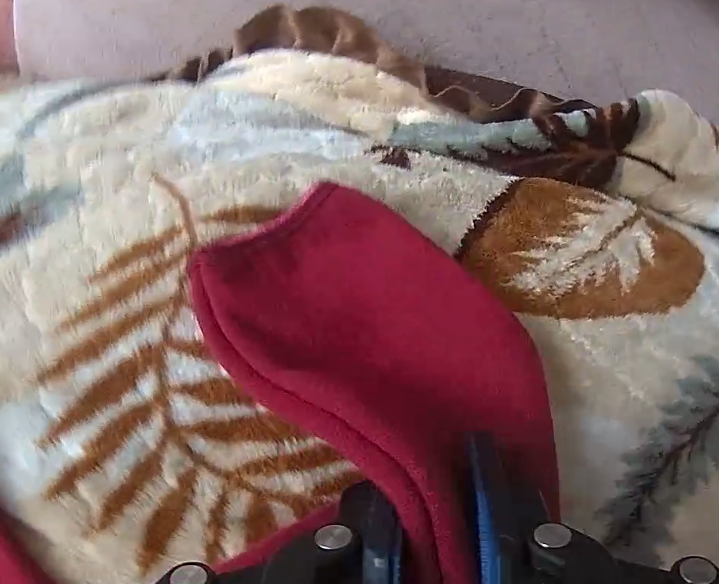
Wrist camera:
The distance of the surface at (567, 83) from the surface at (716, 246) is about 5.6 inches.
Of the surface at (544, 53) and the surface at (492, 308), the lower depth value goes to the surface at (492, 308).
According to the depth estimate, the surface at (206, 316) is 6.0 inches from the camera.
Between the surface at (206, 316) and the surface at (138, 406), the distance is 1.5 inches.
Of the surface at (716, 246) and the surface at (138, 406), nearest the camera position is the surface at (138, 406).
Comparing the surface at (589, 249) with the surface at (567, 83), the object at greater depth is the surface at (567, 83).
